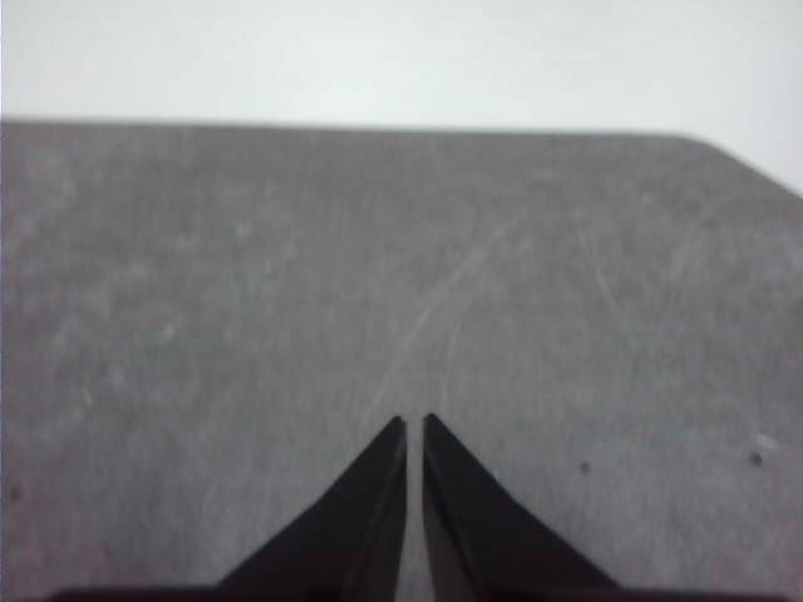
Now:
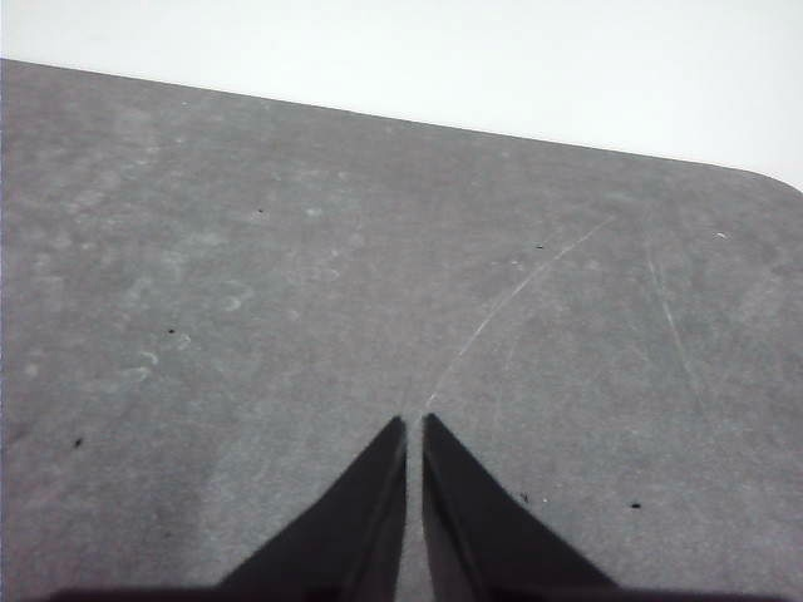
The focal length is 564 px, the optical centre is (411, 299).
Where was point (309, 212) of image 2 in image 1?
[238, 230]
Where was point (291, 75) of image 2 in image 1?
[207, 97]
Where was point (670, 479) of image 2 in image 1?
[616, 437]
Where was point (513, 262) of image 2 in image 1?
[449, 252]
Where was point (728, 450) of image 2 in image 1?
[668, 401]
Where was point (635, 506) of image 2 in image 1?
[584, 467]
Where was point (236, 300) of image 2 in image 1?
[169, 329]
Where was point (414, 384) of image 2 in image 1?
[359, 385]
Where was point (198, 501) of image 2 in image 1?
[146, 535]
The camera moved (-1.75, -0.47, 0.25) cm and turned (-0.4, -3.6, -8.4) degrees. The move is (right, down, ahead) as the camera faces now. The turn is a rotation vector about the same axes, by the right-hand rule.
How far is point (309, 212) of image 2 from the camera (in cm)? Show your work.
Same point in image 1: (238, 230)
Lens distortion: small
Corrected for the turn = (238, 230) rotated by (0.4, 3.6, 8.4) degrees = (288, 206)
Disparity in x = 288 - 309 = -21 px
Pixels from centre = 288 - 411 = -123 px
Depth = (focal length * move right - pixels from centre * move ahead) / disparity = (564 * (-1.75) - (-123) * 0.25) / (-21) = (-987 - (-30.75)) / (-21) = -956.25 / (-21) = 45.5 cm
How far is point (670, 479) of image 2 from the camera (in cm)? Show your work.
Same point in image 1: (616, 437)
Lens distortion: small
Corrected for the turn = (616, 437) rotated by (0.4, 3.6, 8.4) degrees = (634, 468)
Disparity in x = 634 - 670 = -36 px
Pixels from centre = 634 - 411 = 223 px
Depth = (focal length * move right - pixels from centre * move ahead) / disparity = (564 * (-1.75) - 223 * 0.25) / (-36) = (-987 - 55.75) / (-36) = -1042.75 / (-36) = 29.0 cm
